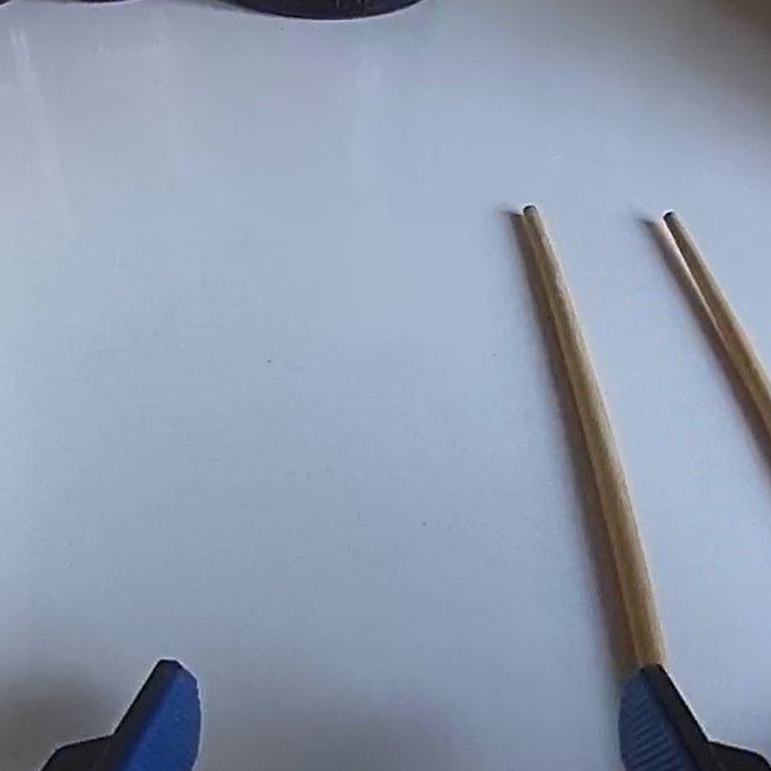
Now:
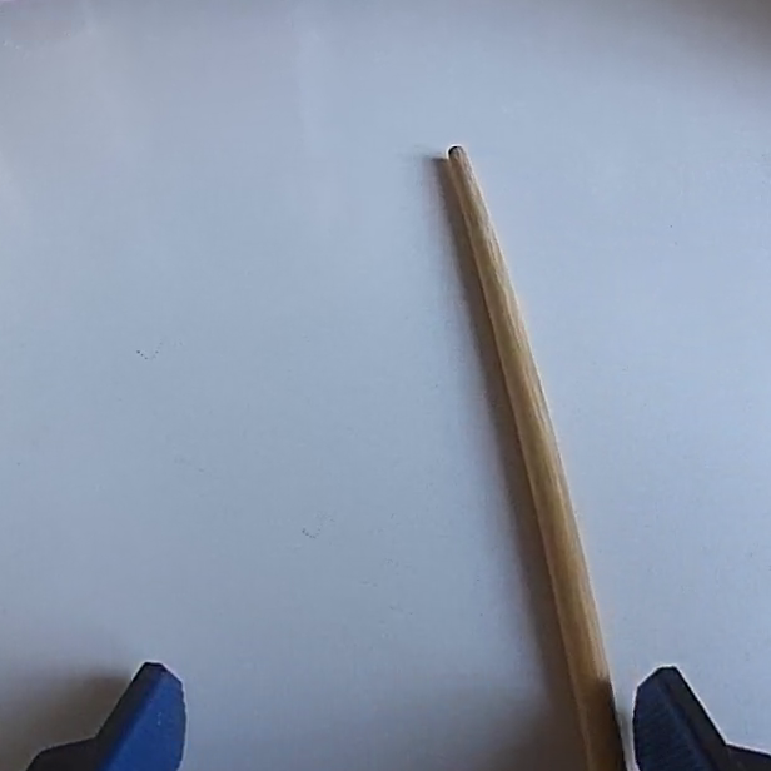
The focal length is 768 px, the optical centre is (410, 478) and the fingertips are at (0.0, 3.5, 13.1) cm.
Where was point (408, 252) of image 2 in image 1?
[486, 296]
